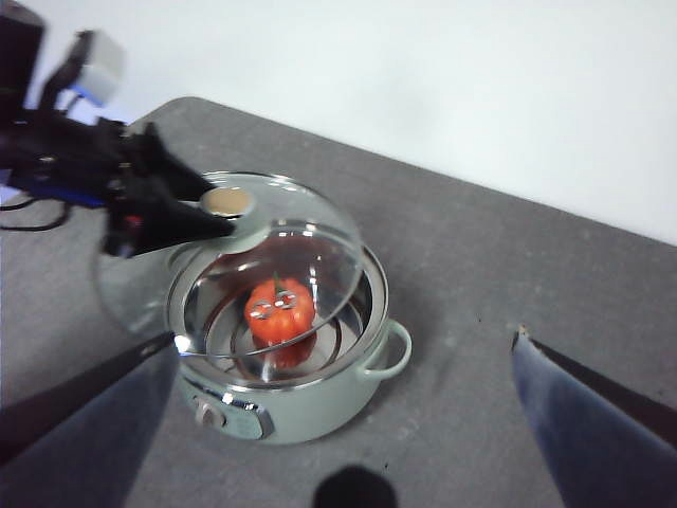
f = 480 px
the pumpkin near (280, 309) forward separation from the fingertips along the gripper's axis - 14.0 inches
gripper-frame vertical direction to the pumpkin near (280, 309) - down
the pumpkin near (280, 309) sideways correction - 2.9 inches to the left
